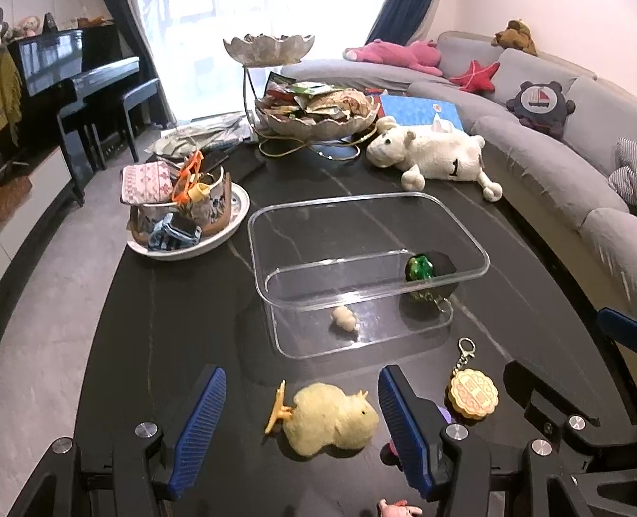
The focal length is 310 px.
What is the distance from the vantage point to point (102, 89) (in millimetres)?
1453

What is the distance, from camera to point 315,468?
222mm

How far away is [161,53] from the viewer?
1925 mm

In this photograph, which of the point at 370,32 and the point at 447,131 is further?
the point at 370,32

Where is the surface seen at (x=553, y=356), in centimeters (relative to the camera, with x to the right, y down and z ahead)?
(31.5, 11.7, 30.4)

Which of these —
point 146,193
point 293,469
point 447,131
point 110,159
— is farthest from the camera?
point 110,159

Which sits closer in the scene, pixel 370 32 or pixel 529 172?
pixel 529 172

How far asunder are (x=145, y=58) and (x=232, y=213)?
2434mm

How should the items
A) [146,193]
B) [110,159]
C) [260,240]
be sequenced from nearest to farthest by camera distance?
1. [260,240]
2. [146,193]
3. [110,159]

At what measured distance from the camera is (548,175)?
0.83 m

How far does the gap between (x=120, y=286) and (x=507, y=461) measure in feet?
1.52

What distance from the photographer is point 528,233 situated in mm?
1058

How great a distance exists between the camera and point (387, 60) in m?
2.02

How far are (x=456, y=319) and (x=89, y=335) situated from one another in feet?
3.30

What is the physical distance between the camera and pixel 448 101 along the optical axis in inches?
53.92

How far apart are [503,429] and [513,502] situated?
0.848 ft

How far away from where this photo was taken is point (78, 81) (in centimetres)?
101.2

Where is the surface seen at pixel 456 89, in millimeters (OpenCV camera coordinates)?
(925, -1146, 1676)

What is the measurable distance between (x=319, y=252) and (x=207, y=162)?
0.791 feet

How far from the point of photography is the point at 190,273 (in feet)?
1.30

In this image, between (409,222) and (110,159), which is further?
(110,159)

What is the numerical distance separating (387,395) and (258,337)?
241 millimetres

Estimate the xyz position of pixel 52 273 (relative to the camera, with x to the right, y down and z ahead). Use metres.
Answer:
(-1.160, 0.028, 0.971)
